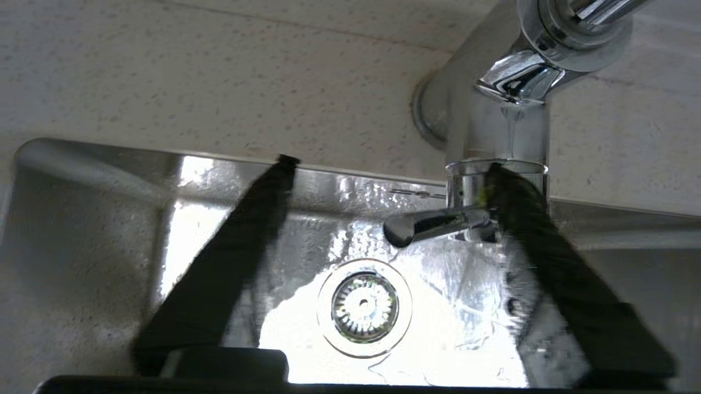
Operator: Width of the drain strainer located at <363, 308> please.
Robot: 11.4 centimeters
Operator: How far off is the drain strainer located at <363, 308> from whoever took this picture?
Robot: 42.9 centimeters
